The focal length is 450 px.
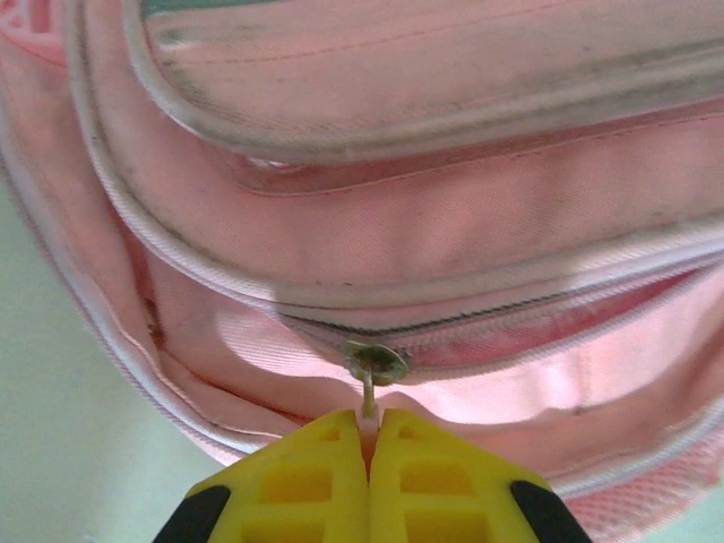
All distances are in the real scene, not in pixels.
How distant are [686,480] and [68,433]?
0.211 m

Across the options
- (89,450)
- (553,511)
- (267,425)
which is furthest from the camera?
(89,450)

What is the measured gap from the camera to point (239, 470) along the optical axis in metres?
0.069

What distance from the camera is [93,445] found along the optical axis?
16.7 cm

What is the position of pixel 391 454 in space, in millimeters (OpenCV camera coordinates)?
(5, 30, 72)

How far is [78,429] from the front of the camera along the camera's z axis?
165mm

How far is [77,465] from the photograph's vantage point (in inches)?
6.50

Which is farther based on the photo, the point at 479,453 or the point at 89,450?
the point at 89,450

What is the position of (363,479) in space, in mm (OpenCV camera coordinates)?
(0, 31, 66)

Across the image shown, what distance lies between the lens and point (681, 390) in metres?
0.128

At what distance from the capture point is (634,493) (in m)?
0.133

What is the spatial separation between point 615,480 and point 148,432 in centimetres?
16.3

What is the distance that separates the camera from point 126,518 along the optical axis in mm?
167

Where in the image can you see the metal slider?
[377,363]

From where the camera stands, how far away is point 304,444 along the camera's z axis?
7.7 centimetres

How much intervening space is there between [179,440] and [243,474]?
4.84 inches

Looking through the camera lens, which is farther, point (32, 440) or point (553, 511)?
point (32, 440)
